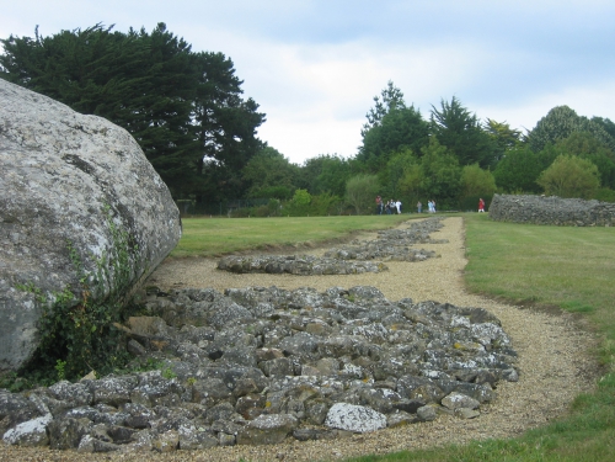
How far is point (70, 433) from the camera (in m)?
4.52
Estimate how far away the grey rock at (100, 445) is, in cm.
437.1
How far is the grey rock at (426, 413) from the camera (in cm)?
502.0
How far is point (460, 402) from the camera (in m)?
5.32
